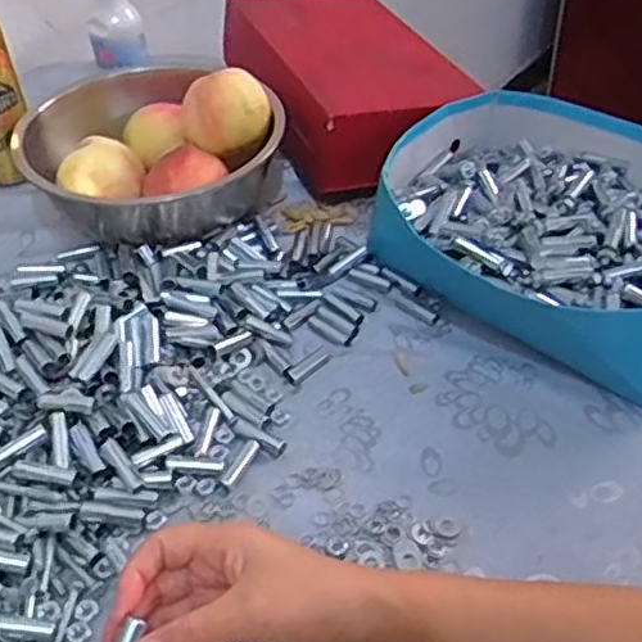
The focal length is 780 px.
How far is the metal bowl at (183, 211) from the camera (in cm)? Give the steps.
Edges: (10, 152), (285, 131)
Physical size ≈ 25.9 cm
Size in pixels = √((285 - 10)² + (152 - 131)²) = 276 px
Depth = focal length · physical size / size in pixels = 780 · 25.9 / 276 = 73.2 cm
